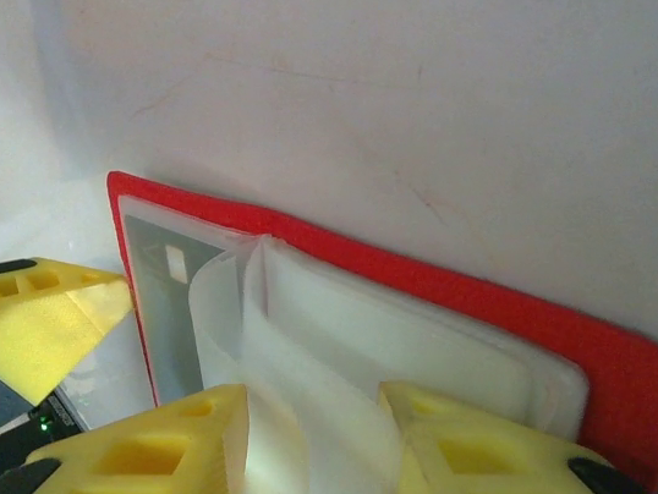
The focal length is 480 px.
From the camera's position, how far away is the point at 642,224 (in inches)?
2.53

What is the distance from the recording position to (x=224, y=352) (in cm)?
13.0

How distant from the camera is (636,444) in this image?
7.2 centimetres

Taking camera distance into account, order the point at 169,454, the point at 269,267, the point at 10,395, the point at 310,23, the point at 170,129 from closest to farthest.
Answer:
the point at 169,454, the point at 310,23, the point at 269,267, the point at 170,129, the point at 10,395

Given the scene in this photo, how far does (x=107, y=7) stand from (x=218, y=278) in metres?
0.099

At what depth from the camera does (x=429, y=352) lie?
9.1 cm

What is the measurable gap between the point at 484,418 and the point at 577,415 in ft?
0.045

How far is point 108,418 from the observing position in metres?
0.301

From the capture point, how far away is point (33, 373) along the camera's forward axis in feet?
0.576

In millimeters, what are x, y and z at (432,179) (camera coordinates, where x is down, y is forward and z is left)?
(-12, 84, -18)

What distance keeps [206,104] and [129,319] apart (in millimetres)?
131

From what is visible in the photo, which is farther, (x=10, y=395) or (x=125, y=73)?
(x=10, y=395)

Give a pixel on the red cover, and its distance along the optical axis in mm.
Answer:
(470, 297), 85 mm

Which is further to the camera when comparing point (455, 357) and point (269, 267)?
point (269, 267)

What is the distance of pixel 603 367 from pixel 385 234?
42 mm

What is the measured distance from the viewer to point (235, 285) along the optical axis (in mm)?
125

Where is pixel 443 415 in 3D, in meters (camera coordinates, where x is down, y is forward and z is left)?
(0.027, 0.079, -0.018)

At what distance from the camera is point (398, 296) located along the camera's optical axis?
0.313 ft
